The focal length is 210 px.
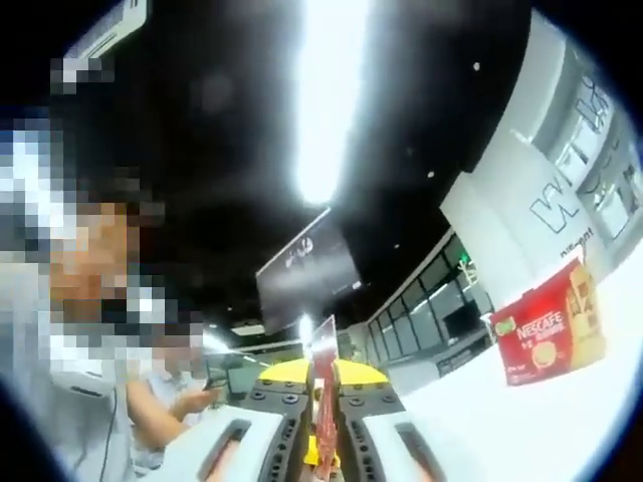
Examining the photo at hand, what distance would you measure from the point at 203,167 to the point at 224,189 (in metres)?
0.333

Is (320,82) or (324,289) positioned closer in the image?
(324,289)

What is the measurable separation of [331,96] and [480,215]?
2.194 m

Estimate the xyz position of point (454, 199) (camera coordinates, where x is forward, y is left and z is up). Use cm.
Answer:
(246.8, -184.5, 82.4)

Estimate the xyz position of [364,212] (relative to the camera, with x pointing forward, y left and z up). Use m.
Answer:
(2.649, -0.540, 0.590)

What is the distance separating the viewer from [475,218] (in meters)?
2.164

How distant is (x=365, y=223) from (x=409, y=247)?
4.100 feet

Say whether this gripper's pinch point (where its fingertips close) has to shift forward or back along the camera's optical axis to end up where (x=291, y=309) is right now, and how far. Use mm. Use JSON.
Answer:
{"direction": "forward", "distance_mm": 783}

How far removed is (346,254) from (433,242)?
3505 millimetres

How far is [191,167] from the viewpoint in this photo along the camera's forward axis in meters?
1.563

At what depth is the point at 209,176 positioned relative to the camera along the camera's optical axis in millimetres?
1707

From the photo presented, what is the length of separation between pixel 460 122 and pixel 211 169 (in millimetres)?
2647

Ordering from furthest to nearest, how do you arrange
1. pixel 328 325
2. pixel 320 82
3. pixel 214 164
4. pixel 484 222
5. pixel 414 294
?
pixel 414 294 > pixel 484 222 > pixel 214 164 > pixel 320 82 > pixel 328 325

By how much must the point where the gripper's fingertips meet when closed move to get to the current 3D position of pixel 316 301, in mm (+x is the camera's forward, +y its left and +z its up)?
(681, 31, -112)

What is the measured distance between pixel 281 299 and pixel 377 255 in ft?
9.221

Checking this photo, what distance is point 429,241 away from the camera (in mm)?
3545

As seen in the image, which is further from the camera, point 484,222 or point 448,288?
point 448,288

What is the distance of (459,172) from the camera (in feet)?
7.402

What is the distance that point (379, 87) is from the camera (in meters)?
1.327

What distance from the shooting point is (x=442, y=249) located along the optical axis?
371.3 cm

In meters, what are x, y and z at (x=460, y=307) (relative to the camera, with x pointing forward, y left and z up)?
(3.230, -2.537, -0.905)

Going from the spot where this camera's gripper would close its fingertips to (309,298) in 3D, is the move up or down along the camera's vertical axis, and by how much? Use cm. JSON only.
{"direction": "down", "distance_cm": 10.6}

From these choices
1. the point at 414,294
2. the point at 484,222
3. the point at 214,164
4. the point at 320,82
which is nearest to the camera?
the point at 320,82

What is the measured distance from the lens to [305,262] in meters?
0.889

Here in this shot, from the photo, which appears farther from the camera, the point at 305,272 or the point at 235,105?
the point at 235,105

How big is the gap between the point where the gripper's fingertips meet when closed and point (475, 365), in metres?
0.817

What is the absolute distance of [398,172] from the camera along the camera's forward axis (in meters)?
2.187
